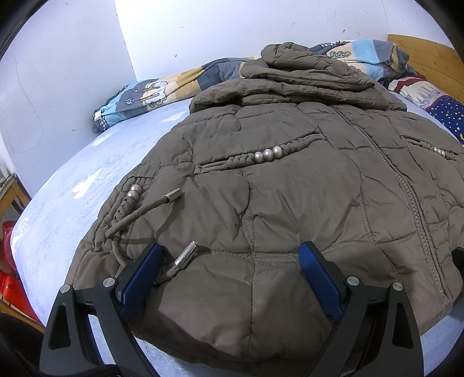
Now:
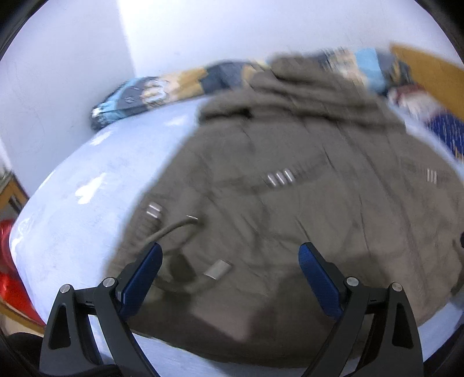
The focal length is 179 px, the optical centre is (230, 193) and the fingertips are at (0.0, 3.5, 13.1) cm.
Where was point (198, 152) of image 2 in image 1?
[184, 135]
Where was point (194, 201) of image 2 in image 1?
[174, 181]
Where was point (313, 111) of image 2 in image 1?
[306, 91]
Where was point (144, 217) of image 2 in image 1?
[124, 199]
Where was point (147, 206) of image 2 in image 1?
[129, 188]
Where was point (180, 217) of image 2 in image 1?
[158, 197]
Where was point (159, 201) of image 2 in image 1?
[140, 183]
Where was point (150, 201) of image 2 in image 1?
[132, 184]
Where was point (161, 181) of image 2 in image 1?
[145, 165]
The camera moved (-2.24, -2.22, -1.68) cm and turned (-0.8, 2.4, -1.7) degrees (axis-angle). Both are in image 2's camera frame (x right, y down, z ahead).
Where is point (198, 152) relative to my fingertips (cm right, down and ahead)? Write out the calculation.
Match in image 1: (184, 135)
Lens distortion: small
With the camera's turn undone = (184, 135) rotated by (0.8, -2.4, 1.7) degrees = (177, 130)
Disparity in y = 130 - 152 = -22 px
Pixels from centre = 130 - 193 = -63 px
Depth = (focal length · move down - pixels from centre · move ahead) / disparity = (179 · (-2.22) - (-63) · (-1.68)) / (-22) = (-397.38 - 105.84) / (-22) = -503.22 / (-22) = 22.9 cm
Right of the camera ≈ -4.2 cm
Down from the camera ≈ -5.5 cm
Offset = (right, down, depth) - fingertips = (-4.2, -5.5, 22.9) - (0.0, 3.5, 13.1) = (-4.2, -9.0, 9.8) cm
Is that point where the fingertips would close? no
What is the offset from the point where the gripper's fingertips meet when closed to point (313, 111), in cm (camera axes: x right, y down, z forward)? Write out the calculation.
Match in image 1: (306, 91)
Lens distortion: too large to triangulate
Estimated depth ≈ 25.4 cm
Right of the camera ≈ 14.0 cm
Down from the camera ≈ -14.0 cm
Offset = (right, down, depth) - fingertips = (14.0, -14.0, 25.4) - (0.0, 3.5, 13.1) = (14.0, -17.5, 12.3) cm
Is that point where the fingertips would close? no
